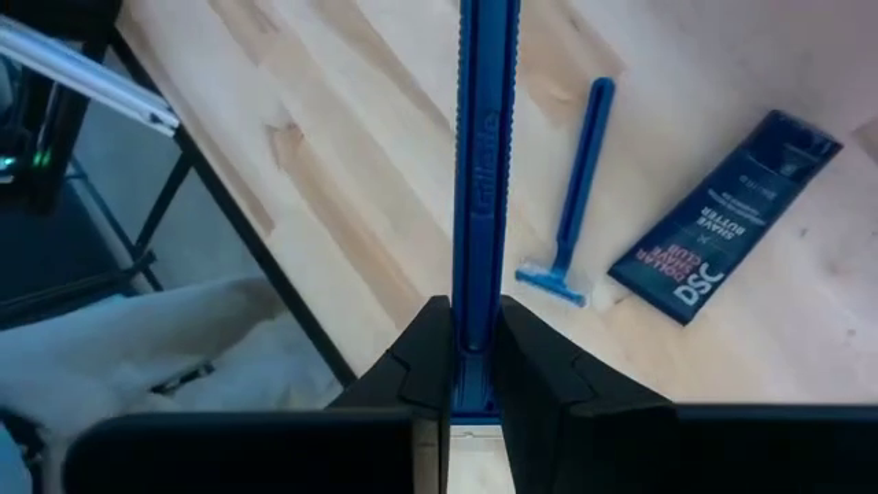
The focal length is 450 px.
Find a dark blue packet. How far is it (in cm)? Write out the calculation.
Pixel: (726, 218)
Opposite edges: (645, 299), (802, 121)
Apparent size = √((802 − 645)² + (299 − 121)²) = 237 px
Actual size ≈ 9.9 cm
Distance from the camera = focal length × actual size ÷ apparent size = 450 × 9.9 ÷ 237 = 18.8 cm
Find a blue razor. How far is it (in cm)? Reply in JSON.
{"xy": [483, 151], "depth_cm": 7.7}
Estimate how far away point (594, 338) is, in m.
0.250
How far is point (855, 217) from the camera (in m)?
0.184
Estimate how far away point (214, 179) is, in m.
0.369
